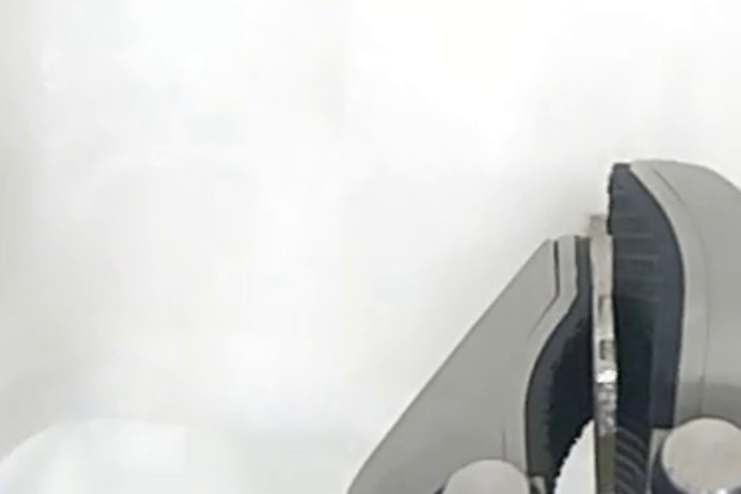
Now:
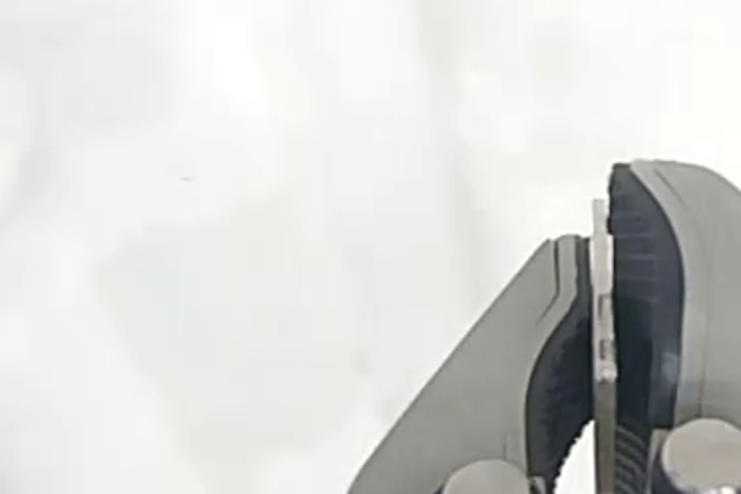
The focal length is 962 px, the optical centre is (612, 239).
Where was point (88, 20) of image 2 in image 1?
[141, 127]
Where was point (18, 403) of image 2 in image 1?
out of view
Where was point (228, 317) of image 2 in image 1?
[348, 457]
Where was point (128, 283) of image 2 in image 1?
[231, 431]
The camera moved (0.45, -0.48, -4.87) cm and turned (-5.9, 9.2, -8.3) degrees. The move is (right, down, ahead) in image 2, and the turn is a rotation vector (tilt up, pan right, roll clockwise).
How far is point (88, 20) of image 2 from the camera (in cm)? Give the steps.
Match in image 1: (141, 127)
Lens distortion: small
With the camera's turn undone = (141, 127) rotated by (5.9, -9.2, 8.3) degrees = (-50, -79)
Parallax in x = -50 - 88 = -138 px
Pixels from centre = -50 - 612 = -662 px
Depth = (focal length × move right - pixels from centre × move ahead) / parallax = (962 × 0.45 - (-662) × (-4.87)) / (-138) = (432.9 - 3223.94) / (-138) = -2791.04 / (-138) = 20.2 cm
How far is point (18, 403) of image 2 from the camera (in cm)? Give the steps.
Match in image 1: out of view, so can't triangulate
Estimated depth ≈ 25.3 cm
